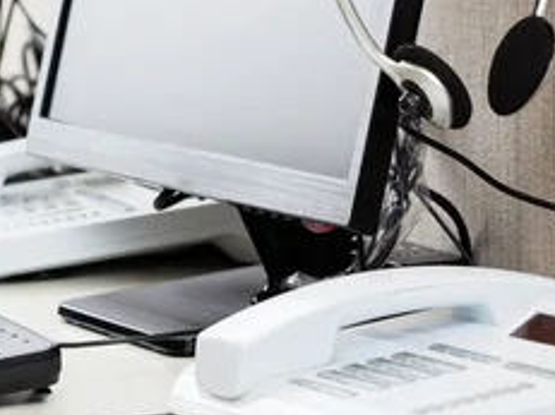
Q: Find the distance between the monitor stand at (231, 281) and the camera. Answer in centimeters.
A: around 214.4 centimeters
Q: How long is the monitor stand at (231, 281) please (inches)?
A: around 10.2 inches
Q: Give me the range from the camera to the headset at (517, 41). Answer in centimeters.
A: around 193.1 centimeters
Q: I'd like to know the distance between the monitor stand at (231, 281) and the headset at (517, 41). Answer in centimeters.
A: around 31.2 centimeters
